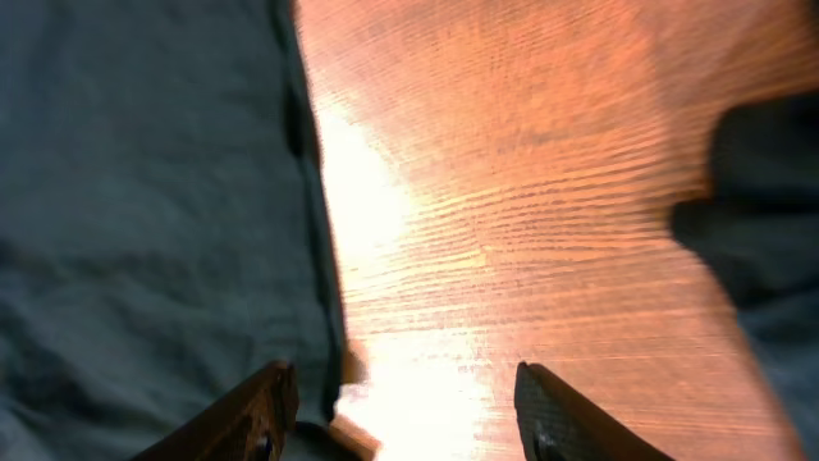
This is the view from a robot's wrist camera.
hmm, the dark cloth located at (749, 228)... left of my hand or right? Answer: right
Would the dark cloth located at (749, 228) remain out ahead of the end effector after it moves 0.07 m forward? Answer: no
